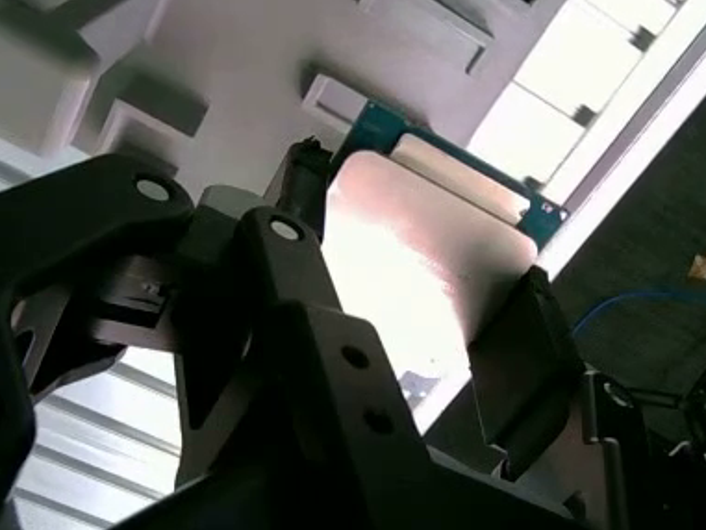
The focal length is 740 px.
the spot at pixel x=517, y=492 camera range:
9 cm.
nearer item, the spot at pixel x=219, y=158 vs the spot at pixel x=586, y=408:
The spot at pixel x=586, y=408.
lens-to-spot at pixel x=121, y=128 distance:
30 cm.
measured depth of the spot at pixel x=614, y=223:
127 cm.
